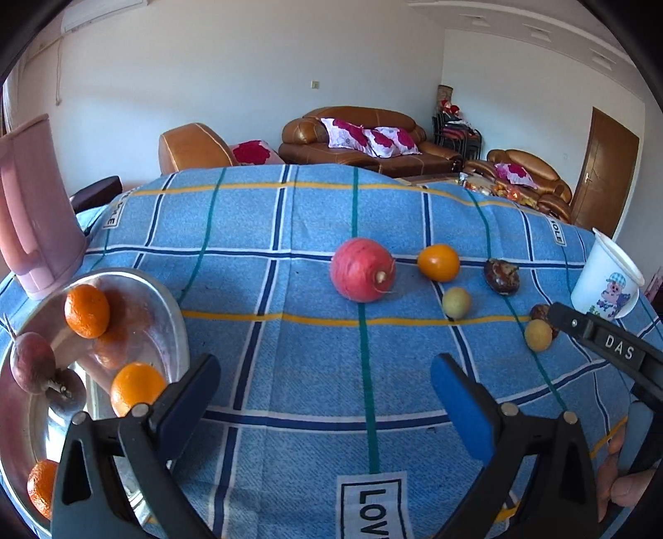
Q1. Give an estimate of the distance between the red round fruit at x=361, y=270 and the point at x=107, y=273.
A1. 216 mm.

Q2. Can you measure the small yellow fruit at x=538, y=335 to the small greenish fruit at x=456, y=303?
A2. 85 mm.

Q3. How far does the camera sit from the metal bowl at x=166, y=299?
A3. 145 mm.

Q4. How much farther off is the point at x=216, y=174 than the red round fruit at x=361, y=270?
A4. 84 mm.

